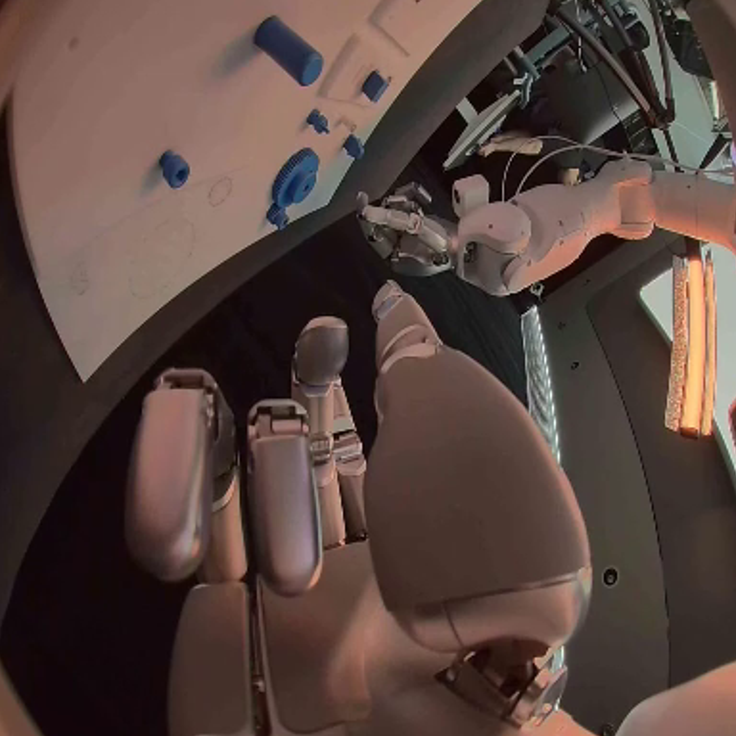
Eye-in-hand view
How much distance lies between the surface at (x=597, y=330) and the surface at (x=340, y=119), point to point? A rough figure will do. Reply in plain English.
The estimated distance from the surface at (x=340, y=119) to the surface at (x=597, y=330) is 2305 millimetres.

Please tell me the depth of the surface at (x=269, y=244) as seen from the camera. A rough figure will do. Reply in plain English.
The depth of the surface at (x=269, y=244) is 349 millimetres.

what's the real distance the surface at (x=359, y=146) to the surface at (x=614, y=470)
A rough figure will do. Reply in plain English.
The surface at (x=614, y=470) lies at a distance from the surface at (x=359, y=146) of about 1687 millimetres.

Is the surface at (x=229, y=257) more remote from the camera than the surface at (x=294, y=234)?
No

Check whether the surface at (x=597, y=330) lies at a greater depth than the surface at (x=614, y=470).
Yes

